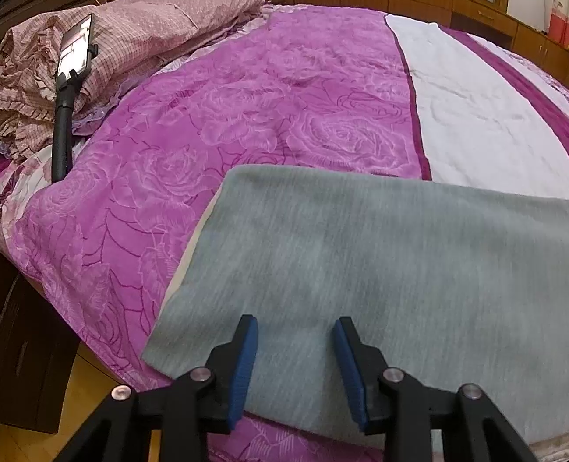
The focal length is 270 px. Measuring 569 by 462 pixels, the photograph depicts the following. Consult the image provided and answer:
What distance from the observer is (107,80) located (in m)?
0.307

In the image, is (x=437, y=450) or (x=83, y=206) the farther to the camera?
(x=83, y=206)

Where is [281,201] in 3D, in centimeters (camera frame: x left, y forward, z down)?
(0.2, 15.7, -1.8)

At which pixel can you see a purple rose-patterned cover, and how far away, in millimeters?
(260,100), 270 millimeters

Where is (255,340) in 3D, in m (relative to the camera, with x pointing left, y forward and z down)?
(0.013, 0.106, 0.046)

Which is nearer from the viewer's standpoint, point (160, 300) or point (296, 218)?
point (160, 300)

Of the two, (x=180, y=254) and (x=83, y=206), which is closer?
(x=180, y=254)

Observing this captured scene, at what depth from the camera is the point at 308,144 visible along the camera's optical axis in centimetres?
20.5

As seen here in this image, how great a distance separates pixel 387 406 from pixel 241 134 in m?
0.224

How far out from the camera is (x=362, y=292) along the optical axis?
0.123 metres

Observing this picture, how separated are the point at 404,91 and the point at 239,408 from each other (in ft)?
1.221

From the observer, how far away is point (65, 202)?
174mm

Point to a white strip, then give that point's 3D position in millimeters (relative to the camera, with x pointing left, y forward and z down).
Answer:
(480, 104), at (-282, 284, -195)

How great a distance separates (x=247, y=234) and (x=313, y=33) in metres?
0.596

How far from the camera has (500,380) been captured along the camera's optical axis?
87 millimetres

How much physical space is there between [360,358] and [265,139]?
185 mm

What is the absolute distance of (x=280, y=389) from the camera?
0.099 metres

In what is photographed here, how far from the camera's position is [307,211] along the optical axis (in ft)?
0.501

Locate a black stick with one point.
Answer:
(62, 125)

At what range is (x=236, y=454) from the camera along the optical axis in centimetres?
8.6
